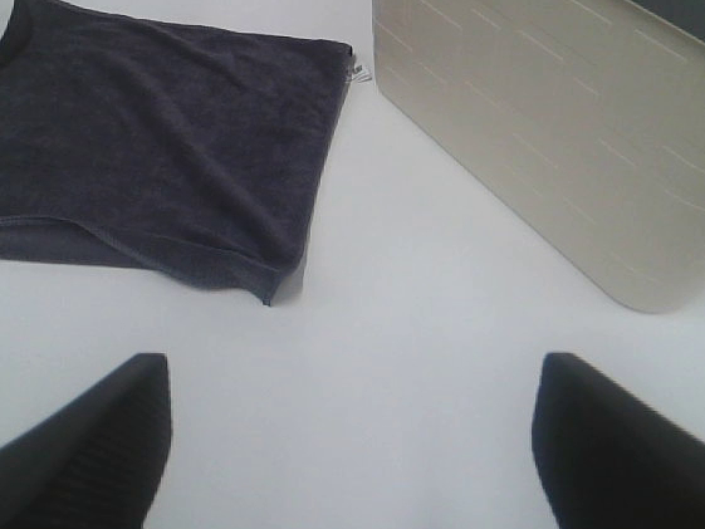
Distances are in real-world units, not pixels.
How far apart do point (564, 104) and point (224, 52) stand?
1.133 feet

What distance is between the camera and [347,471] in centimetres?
35.0

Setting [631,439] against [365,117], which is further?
[365,117]

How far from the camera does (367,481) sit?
0.347 metres

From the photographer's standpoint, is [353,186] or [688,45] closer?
[688,45]

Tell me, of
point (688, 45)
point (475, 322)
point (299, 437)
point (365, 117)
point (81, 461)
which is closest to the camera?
point (81, 461)

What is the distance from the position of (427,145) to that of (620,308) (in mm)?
192

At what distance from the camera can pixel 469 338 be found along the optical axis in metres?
0.398

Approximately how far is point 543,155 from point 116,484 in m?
0.351

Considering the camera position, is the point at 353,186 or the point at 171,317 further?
the point at 353,186

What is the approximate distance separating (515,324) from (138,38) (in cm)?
44.0

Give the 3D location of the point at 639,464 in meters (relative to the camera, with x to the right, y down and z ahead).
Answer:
(0.038, 0.026, 0.085)

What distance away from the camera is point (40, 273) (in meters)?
0.430

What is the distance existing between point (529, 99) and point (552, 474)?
306 millimetres

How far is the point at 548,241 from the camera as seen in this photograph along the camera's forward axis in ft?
1.447

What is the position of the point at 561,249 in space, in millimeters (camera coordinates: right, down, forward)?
(143, -11, 433)

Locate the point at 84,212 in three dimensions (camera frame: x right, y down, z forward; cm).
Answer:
(-19.4, -3.8, 45.7)

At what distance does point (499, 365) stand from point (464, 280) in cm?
6.4

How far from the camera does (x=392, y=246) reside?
0.442m

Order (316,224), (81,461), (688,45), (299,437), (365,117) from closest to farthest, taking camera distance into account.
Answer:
(81,461) → (688,45) → (299,437) → (316,224) → (365,117)

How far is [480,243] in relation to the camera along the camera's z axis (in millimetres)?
444

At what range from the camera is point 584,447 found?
0.101 m

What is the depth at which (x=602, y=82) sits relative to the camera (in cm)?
32.3
